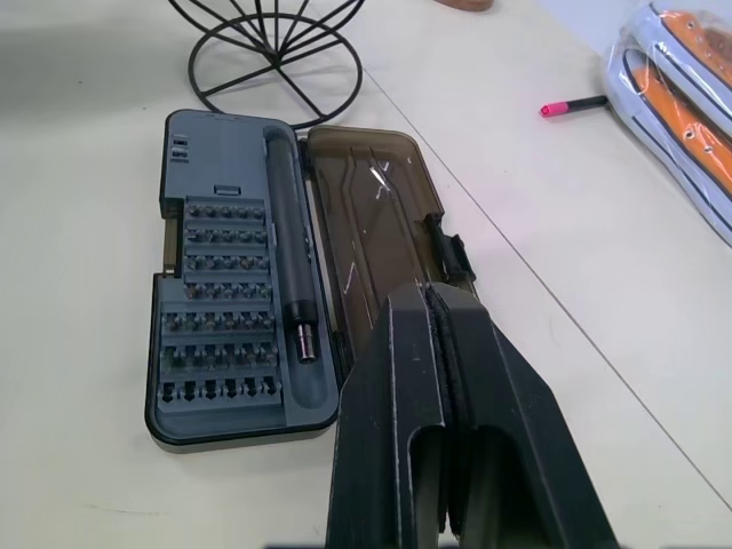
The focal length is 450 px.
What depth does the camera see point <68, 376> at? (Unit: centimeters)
roughly 18.7 centimeters
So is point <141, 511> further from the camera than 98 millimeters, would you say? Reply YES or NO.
YES
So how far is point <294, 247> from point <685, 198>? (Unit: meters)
roughly 0.423 meters
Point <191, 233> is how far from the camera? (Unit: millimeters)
roughly 231 millimeters
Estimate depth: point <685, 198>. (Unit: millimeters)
roughly 450 millimeters
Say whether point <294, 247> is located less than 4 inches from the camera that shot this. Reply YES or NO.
NO
